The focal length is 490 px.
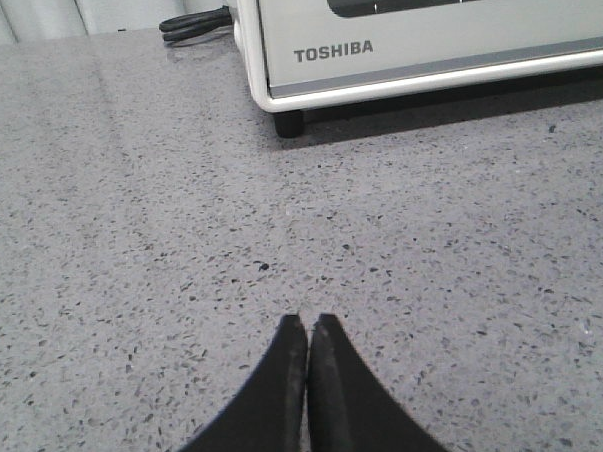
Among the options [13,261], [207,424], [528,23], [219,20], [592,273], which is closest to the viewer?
[207,424]

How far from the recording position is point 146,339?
180 millimetres

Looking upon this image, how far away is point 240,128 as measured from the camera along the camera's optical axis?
0.312m

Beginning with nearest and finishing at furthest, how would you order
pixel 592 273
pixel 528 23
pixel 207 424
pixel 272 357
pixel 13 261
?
pixel 272 357
pixel 207 424
pixel 592 273
pixel 13 261
pixel 528 23

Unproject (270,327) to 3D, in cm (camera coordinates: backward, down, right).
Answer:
(-17.7, 3.6, -1.1)

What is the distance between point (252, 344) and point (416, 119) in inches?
7.03

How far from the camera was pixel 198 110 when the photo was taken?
342 millimetres

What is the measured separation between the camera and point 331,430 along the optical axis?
2.76 inches

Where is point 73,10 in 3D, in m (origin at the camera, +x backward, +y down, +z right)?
(-0.534, -0.233, -0.246)

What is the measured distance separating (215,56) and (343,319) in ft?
1.086

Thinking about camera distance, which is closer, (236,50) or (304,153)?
(304,153)

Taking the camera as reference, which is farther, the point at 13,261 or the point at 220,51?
the point at 220,51

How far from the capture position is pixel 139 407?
0.520ft

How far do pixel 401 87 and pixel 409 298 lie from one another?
0.131 meters

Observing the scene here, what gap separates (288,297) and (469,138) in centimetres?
14.3

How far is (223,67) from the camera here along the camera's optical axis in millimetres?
410

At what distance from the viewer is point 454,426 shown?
0.141 metres

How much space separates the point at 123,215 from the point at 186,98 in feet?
0.482

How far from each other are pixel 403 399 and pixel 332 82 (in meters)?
0.168

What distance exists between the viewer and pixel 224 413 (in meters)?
0.075

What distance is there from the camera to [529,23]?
0.254m

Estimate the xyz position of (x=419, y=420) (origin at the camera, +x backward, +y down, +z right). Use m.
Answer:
(-0.143, 0.055, 0.034)

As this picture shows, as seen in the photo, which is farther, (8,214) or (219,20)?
(219,20)
